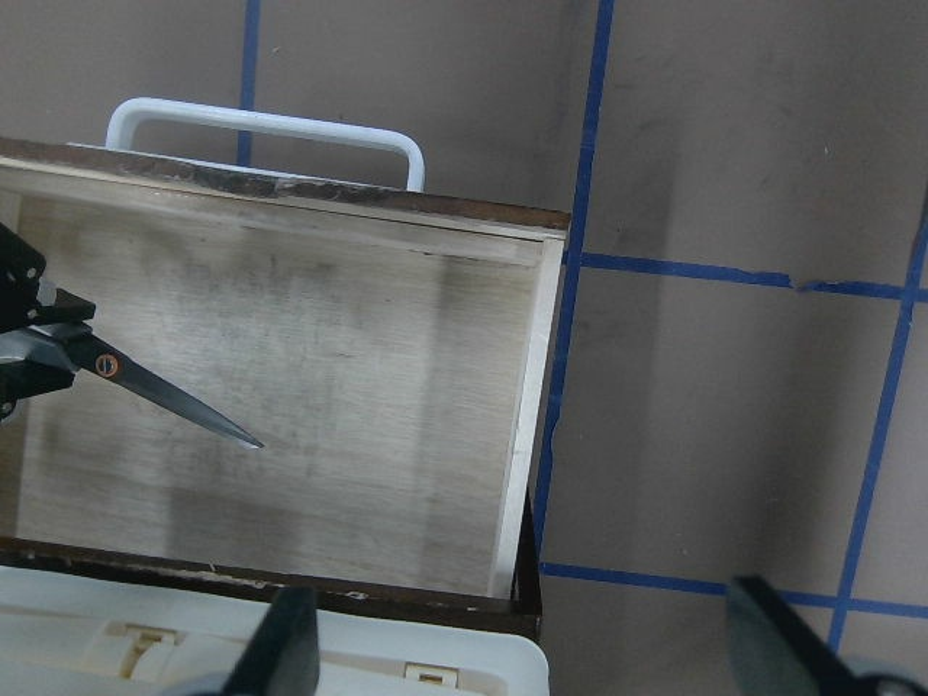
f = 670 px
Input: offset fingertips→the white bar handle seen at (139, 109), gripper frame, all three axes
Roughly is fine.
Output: Left by 18 centimetres, then up by 17 centimetres, then forward by 21 centimetres.
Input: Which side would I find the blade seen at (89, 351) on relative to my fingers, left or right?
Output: Left.
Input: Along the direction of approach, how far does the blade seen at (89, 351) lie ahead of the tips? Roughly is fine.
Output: ~14 centimetres.
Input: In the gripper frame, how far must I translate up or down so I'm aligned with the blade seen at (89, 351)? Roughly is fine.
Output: Up by 4 centimetres.
